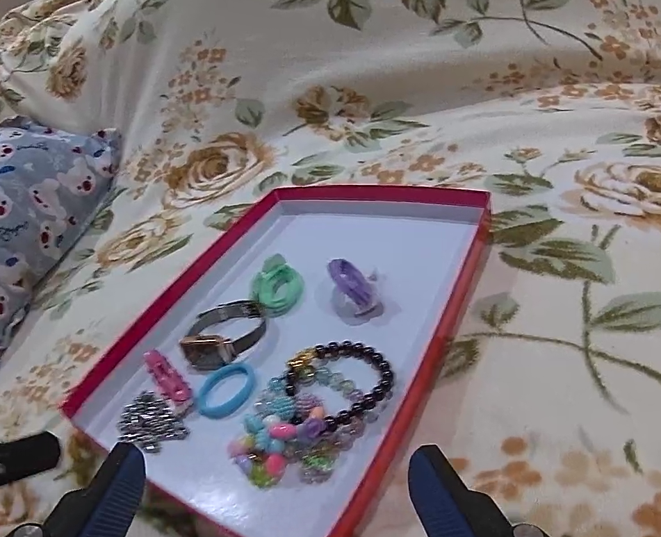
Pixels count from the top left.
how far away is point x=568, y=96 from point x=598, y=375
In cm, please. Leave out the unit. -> 41.3
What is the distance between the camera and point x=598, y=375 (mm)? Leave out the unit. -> 185
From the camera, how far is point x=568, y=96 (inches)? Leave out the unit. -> 17.7
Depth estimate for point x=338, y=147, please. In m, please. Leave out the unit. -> 0.543
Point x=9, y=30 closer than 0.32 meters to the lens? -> no
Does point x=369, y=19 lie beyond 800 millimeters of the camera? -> no
